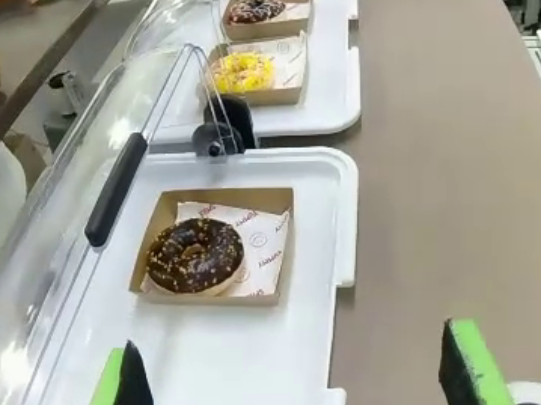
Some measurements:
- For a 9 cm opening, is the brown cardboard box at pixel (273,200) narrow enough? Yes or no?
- no
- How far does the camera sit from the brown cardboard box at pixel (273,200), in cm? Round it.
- around 55 cm
